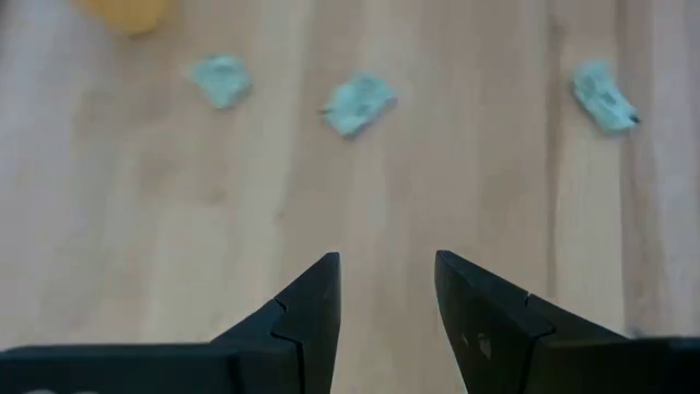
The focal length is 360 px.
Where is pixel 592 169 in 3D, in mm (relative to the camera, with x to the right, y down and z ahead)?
(165, -22, 242)

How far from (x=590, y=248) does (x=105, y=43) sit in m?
0.418

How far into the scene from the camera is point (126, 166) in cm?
28.2

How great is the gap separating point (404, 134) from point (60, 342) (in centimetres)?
29.8

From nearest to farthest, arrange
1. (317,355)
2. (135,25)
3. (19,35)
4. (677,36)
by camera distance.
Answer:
(317,355)
(677,36)
(135,25)
(19,35)

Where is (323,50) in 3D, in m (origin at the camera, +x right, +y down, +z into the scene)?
(-0.024, -0.120, 0.282)

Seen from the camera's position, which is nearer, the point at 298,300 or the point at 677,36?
the point at 298,300

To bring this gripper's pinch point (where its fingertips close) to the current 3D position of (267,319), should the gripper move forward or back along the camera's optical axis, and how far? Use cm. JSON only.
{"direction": "back", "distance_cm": 4.4}

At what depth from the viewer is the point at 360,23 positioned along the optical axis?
0.929ft

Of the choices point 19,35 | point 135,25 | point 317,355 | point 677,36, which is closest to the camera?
point 317,355

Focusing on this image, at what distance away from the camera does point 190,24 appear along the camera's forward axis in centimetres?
30.1

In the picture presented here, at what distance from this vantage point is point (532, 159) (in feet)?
0.812

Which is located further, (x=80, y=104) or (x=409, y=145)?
(x=80, y=104)

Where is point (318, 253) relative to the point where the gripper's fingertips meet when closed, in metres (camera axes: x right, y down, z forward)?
(-0.034, 0.018, 0.142)

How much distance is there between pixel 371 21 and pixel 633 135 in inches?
8.23

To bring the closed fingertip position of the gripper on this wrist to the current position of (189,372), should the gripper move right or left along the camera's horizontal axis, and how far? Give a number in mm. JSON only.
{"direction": "left", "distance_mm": 27}

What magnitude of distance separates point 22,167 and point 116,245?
0.115 metres

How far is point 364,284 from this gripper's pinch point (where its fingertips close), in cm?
14.0

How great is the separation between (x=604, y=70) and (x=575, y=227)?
117 millimetres

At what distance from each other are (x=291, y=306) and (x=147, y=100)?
29.2 cm

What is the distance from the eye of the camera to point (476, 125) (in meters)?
0.257

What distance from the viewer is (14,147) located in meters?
0.298

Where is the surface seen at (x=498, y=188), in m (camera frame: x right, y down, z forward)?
(0.101, -0.008, 0.246)

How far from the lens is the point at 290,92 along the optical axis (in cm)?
27.8

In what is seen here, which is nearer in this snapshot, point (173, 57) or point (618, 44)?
point (618, 44)

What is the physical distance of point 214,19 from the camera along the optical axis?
0.300 metres

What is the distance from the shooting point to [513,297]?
74 mm
